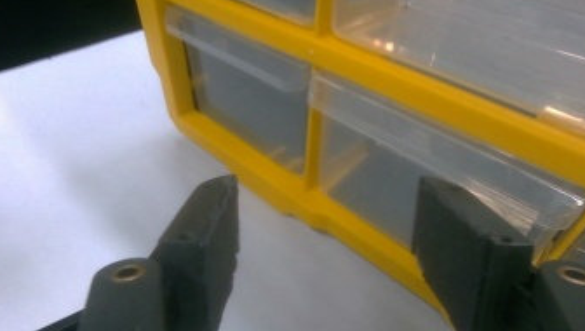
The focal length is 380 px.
Prompt: Need depth of the surface at column 361, row 290 from the camera. A rough figure will do. Say it as you would aloud.
Response: eight inches

Prompt: what depth is the surface at column 453, row 91 at
A rough figure will do. Say it as you would aloud.
Response: five inches

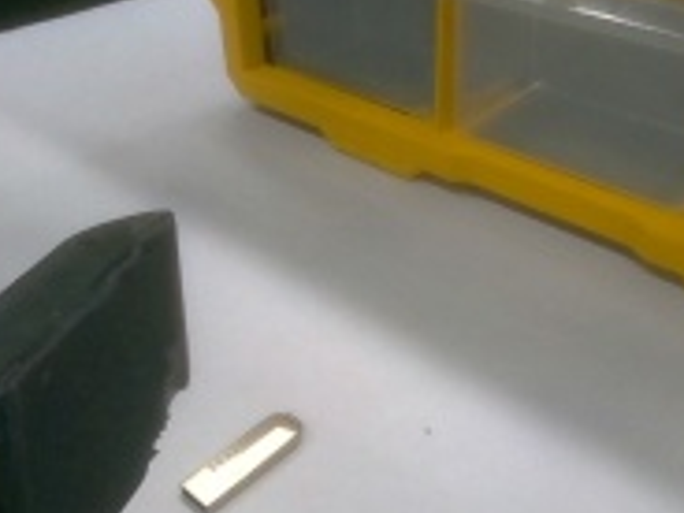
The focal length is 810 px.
Prompt: Need depth of the surface at column 150, row 109 from the camera. A rough figure will do. Say it as you would aloud.
Response: seventeen inches

Prompt: what depth is the surface at column 83, row 258 at
A rough figure will do. Say it as you would aloud.
Response: three inches

